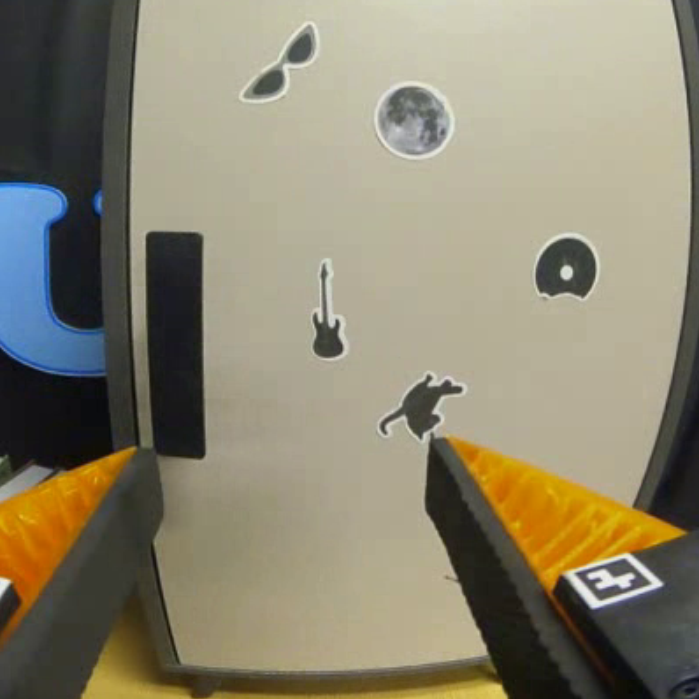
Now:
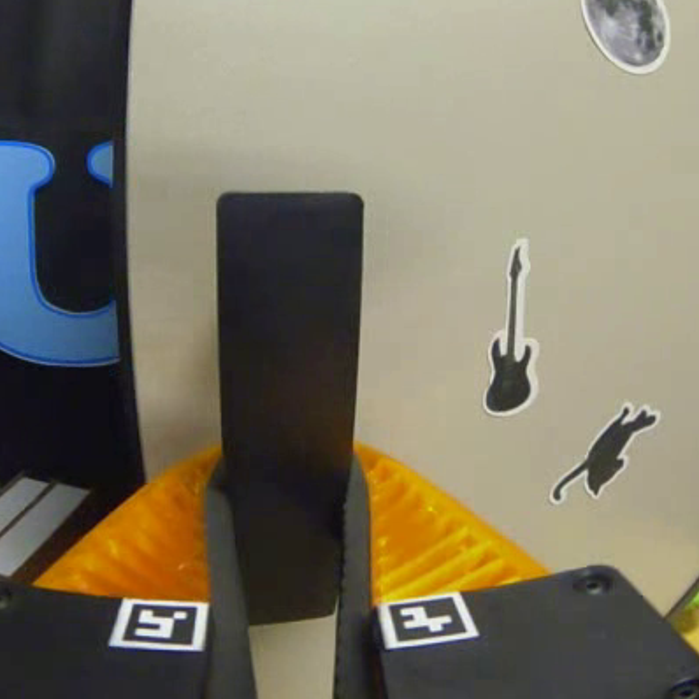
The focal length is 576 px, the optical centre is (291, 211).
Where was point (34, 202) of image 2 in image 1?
[48, 236]
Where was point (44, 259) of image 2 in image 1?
[57, 284]
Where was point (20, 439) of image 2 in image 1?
[31, 435]
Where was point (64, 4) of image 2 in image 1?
[72, 67]
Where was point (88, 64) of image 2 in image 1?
[93, 120]
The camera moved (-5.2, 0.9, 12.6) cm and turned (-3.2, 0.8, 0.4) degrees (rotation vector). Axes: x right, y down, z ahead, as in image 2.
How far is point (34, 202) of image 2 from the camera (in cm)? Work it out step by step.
In image 1: (48, 236)
Lens distortion: too large to triangulate
Depth by eye ~ 58.2 cm
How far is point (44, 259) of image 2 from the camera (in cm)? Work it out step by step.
In image 1: (57, 284)
Lens distortion: too large to triangulate
Depth by eye ~ 58.1 cm
